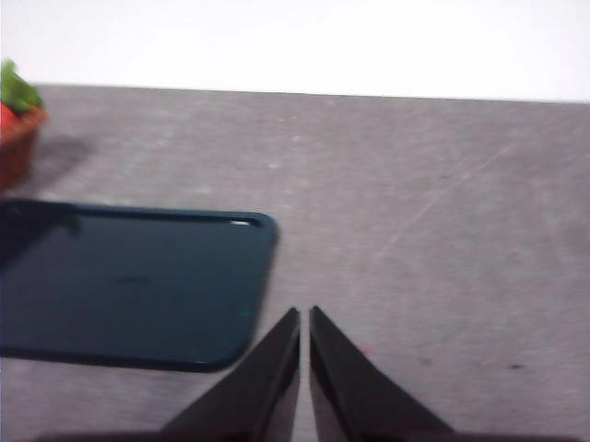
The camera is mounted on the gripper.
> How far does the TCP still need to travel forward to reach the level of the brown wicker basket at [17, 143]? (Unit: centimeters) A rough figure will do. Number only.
29
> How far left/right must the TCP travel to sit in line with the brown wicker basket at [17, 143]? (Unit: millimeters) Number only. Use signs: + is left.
268
